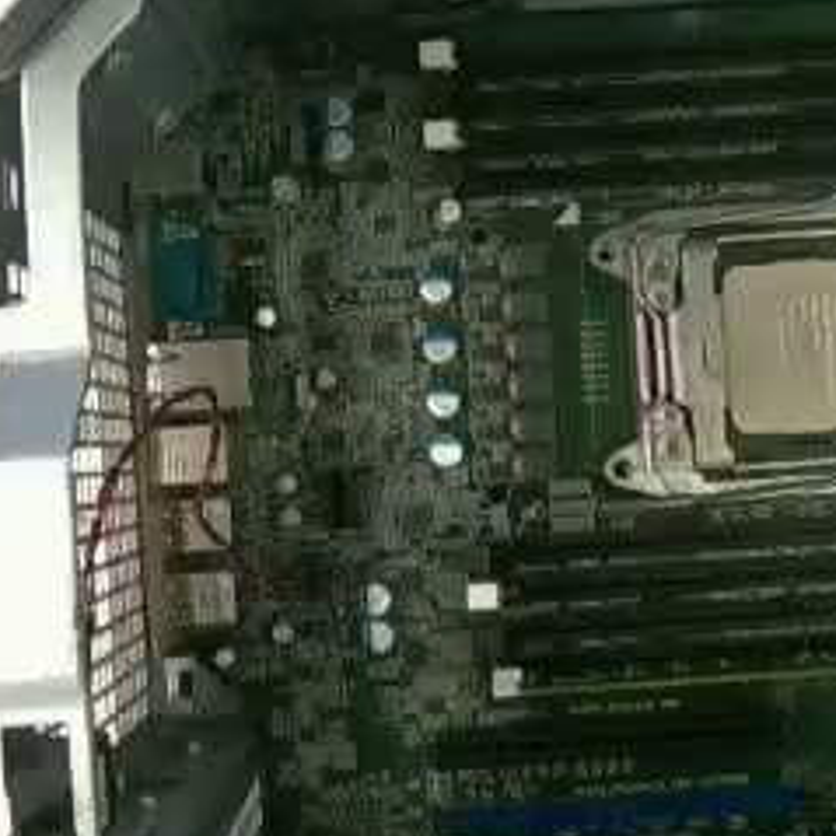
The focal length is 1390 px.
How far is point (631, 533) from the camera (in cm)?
35.5
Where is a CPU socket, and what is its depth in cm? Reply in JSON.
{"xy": [799, 323], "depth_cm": 35.3}
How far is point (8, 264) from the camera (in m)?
0.22
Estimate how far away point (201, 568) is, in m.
0.34
